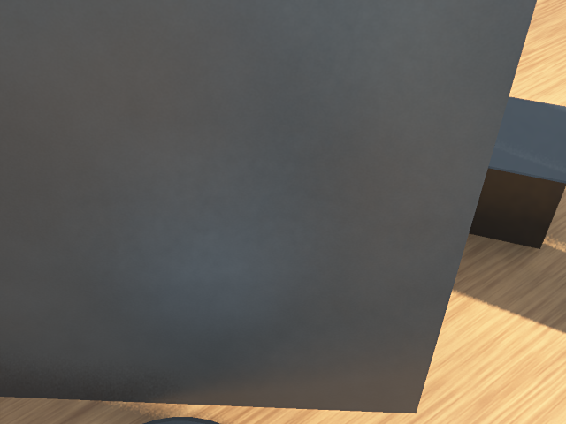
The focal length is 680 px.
1. How distant is the box at (x=523, y=174) from pixel (x=501, y=206) (centimeters)? Leave out the unit.
2.5
2. Between the box at (x=523, y=174) and pixel (x=204, y=258), which is at greater depth?
box at (x=523, y=174)
3. From the camera's viewpoint, is pixel (x=503, y=148) closer in than pixel (x=195, y=287)? (yes/no)
No.
4. What is the distance between the camera and pixel (x=501, y=206) (centimeters)? Leave out the unit.
37.4
5. Tell me how far into the scene pixel (x=266, y=232) sits, measured from the camera. (in centimeters) Leave out the unit.
23.2
